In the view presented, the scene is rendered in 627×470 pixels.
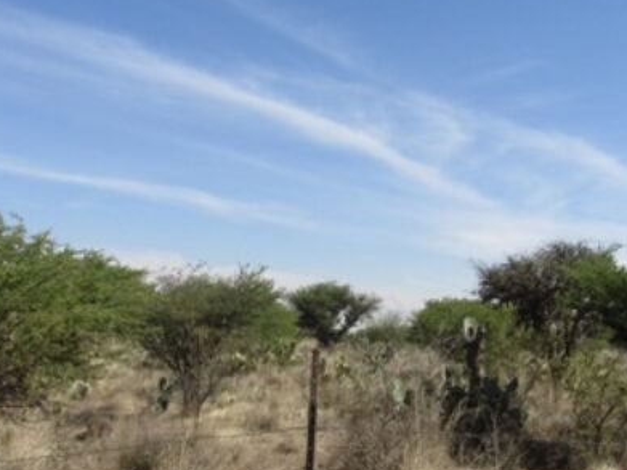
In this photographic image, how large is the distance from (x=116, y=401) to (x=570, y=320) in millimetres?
8232

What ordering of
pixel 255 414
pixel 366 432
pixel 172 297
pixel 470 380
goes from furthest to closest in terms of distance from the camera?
1. pixel 172 297
2. pixel 255 414
3. pixel 470 380
4. pixel 366 432

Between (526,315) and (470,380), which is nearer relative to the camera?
(470,380)

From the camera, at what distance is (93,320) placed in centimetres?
705

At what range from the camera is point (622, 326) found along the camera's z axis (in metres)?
11.2

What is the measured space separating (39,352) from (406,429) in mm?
3452

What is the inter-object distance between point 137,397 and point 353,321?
73.3 feet

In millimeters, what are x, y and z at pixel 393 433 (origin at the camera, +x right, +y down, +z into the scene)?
(751, 1856, 8127)

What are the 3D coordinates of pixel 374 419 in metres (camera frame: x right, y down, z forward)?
(0.61, 1.84, 8.72)

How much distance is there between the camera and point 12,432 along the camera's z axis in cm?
952

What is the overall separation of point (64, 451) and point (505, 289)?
18571 mm

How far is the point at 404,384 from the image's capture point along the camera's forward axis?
1077 centimetres

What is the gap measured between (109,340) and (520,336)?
10264 millimetres

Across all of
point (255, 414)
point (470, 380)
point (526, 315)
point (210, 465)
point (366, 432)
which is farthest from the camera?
point (526, 315)

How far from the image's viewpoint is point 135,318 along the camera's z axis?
27.1 ft

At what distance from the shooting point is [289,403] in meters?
13.6

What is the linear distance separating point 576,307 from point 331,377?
5.03 metres

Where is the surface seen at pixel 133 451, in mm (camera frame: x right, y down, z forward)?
(-1712, 2080, 8535)

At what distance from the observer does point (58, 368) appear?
6.95 m

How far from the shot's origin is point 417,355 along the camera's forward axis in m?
15.4

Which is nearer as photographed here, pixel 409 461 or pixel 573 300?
pixel 409 461

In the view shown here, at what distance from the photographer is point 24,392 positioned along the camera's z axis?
6821mm

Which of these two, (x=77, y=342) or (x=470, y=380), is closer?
(x=77, y=342)
